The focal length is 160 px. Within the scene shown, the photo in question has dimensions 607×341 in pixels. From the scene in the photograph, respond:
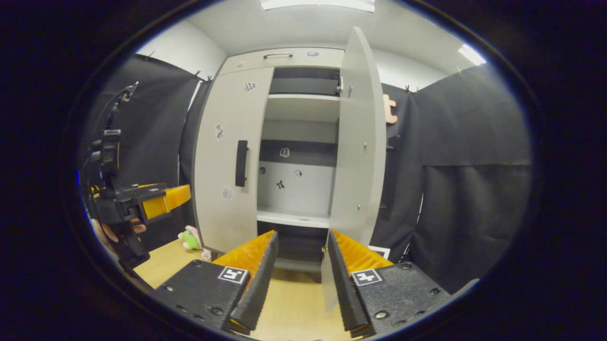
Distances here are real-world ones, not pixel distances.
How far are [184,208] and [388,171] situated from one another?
1586 mm

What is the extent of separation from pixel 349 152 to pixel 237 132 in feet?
1.128

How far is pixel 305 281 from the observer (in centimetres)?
48.3

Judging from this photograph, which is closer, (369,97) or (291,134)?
(369,97)

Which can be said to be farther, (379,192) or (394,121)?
(394,121)

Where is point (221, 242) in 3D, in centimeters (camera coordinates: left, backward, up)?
(32.1, -46.9, -29.9)

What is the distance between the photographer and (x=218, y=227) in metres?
0.462

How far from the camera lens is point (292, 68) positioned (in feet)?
1.407

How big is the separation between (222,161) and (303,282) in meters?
0.612

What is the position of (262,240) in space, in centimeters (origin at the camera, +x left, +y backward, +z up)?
(3.8, -12.1, -6.8)

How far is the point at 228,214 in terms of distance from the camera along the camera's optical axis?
0.452m

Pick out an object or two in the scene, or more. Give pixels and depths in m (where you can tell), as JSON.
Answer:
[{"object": "shelves", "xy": [294, 219], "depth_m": 0.491}, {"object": "wooden floor", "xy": [294, 308]}, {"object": "small green toy", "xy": [190, 238], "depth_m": 0.577}, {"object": "shoe cabinet", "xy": [304, 54]}]

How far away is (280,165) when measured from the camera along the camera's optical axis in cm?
70.9

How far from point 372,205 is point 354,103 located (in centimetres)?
21.8

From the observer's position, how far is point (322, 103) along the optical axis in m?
0.449

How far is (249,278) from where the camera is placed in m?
0.064

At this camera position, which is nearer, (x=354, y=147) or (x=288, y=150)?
(x=354, y=147)

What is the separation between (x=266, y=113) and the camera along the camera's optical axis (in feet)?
1.930
